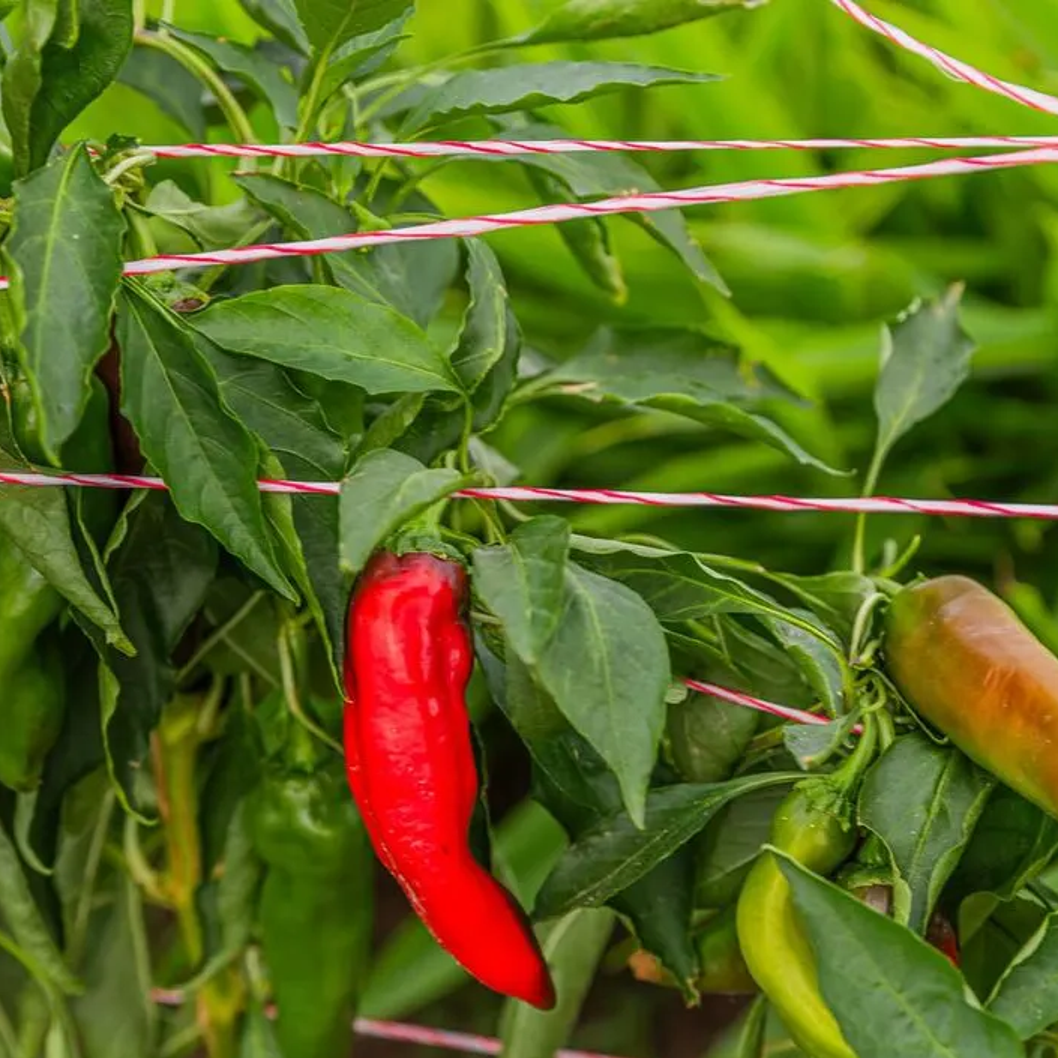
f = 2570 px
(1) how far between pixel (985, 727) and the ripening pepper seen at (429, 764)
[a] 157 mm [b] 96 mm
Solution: [a]
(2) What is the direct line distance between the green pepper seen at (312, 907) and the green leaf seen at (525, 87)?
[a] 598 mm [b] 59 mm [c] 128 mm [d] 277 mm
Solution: [d]
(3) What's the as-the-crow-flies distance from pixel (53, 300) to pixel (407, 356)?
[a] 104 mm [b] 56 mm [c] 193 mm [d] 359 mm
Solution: [a]
